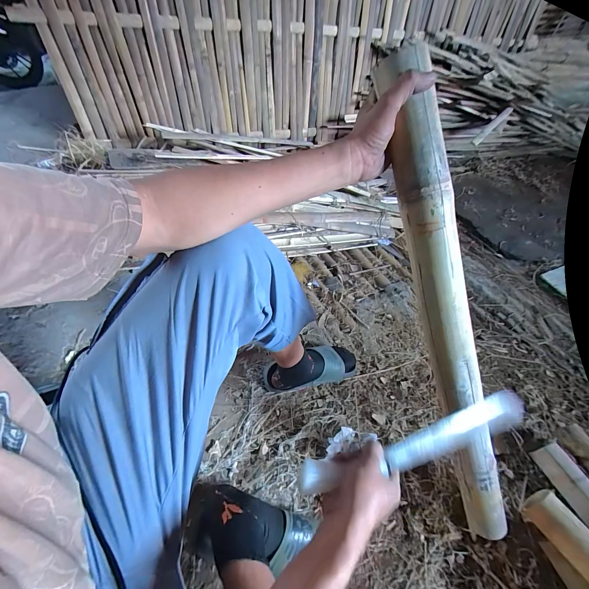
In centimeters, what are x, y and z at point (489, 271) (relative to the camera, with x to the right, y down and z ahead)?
(90.7, -10.9, 129.1)

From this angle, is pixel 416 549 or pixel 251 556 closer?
pixel 251 556

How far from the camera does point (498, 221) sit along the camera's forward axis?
152.8 centimetres

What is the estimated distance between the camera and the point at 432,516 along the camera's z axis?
23.84 inches

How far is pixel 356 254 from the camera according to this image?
1262 mm

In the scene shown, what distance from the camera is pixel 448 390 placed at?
45.8 centimetres

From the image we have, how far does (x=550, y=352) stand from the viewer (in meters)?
1.016

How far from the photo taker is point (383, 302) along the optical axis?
106.9 centimetres

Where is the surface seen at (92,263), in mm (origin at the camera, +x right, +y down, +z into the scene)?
(-210, -32, 290)

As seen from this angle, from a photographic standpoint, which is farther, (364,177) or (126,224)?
(364,177)

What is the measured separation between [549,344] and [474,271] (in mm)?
389

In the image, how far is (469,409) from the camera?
47.5 centimetres

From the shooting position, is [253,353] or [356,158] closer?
[356,158]

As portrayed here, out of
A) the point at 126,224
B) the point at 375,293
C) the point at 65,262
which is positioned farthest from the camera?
the point at 375,293

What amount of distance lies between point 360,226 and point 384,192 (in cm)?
40.7

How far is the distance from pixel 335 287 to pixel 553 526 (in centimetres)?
80.5

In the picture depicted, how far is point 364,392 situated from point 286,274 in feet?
1.702

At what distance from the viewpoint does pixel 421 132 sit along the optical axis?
0.359 metres

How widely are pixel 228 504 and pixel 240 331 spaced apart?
1.104 ft

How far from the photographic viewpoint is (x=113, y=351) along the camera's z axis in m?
0.367

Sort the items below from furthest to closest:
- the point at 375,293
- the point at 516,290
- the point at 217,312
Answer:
the point at 516,290 → the point at 375,293 → the point at 217,312

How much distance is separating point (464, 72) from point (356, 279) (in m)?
1.542

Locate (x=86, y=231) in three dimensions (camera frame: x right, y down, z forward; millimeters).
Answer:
(-194, -58, 259)
